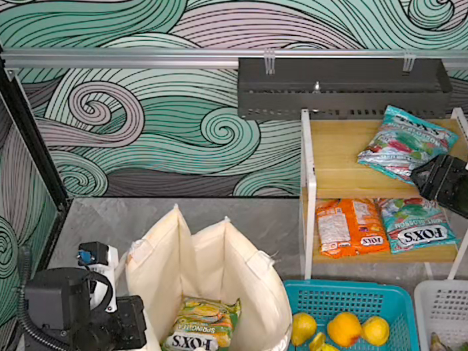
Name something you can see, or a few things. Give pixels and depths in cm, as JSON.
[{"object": "yellow green Fox's candy bag", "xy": [200, 323], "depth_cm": 88.2}, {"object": "teal Fox's candy bag", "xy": [414, 225], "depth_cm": 93.1}, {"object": "orange snack bag", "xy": [347, 227], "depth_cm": 93.4}, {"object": "white wooden two-tier shelf", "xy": [330, 169], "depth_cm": 79.8}, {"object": "yellow lemon", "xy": [376, 329], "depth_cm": 93.8}, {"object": "white plastic basket", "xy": [449, 307], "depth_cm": 97.3}]
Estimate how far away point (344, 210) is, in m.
0.951
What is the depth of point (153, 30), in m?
0.940
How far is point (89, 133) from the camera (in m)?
1.134
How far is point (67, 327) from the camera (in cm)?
51.7
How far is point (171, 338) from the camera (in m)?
0.875
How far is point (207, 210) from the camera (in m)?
1.222
